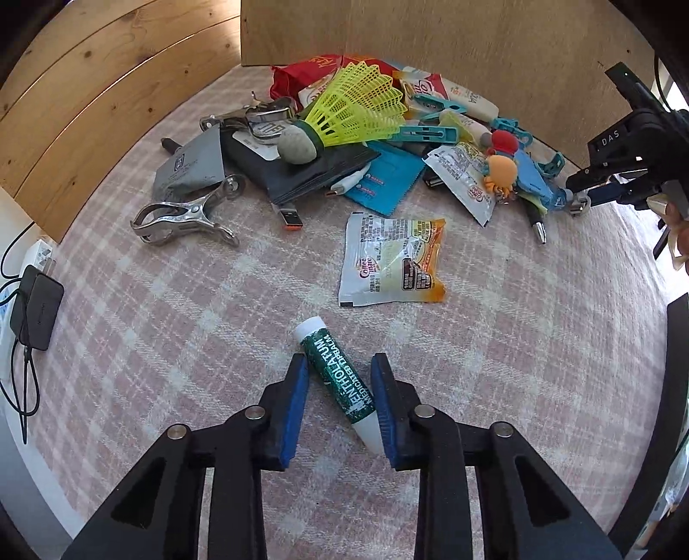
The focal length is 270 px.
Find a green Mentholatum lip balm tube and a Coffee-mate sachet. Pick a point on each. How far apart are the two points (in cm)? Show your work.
Green Mentholatum lip balm tube: at (340, 379), depth ≈ 11.4 cm
Coffee-mate sachet: at (392, 261), depth ≈ 13.4 cm
Offset in the image plane ≈ 6.1 cm
Depth offset = 13.4 − 11.4 = 2.0 cm
Straight-line distance = √(offset in the image plane² + depth offset²) = √(6.1² + 2.0²) = 6.4 cm
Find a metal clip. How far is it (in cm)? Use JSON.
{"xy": [181, 218], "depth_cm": 14.0}
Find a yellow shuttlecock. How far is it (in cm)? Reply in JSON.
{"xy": [358, 112], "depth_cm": 13.0}
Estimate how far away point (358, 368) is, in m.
0.126
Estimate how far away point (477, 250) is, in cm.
15.2
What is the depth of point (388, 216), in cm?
15.9
